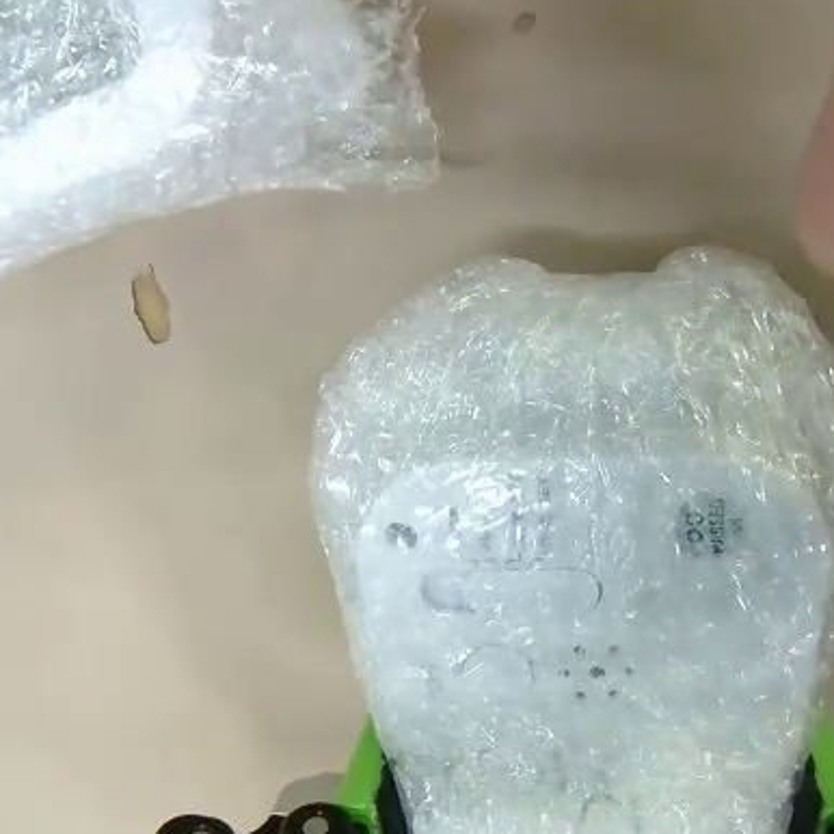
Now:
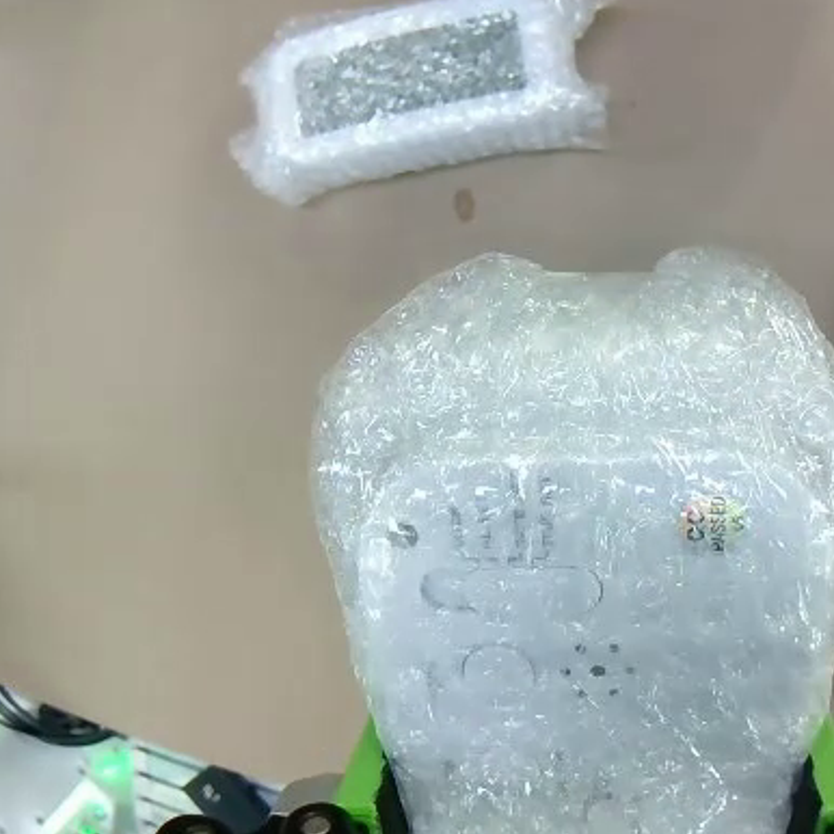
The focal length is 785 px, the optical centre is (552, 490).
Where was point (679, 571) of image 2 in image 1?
moved
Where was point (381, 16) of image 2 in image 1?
out of view
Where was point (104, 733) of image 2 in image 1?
hidden
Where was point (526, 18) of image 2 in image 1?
out of view
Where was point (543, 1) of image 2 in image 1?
out of view
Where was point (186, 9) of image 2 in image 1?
out of view
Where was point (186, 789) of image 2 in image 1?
out of view
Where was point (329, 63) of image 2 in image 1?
out of view
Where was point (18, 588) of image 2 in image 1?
out of view
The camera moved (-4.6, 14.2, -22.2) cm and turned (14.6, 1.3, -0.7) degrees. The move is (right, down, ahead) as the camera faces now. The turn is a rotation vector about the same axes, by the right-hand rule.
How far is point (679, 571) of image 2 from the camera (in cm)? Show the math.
Same point in image 1: it moved, so can't triangulate
Depth ≈ 9.9 cm
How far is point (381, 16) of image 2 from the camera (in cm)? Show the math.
Same point in image 1: out of view, so can't triangulate
Depth ≈ 31.3 cm
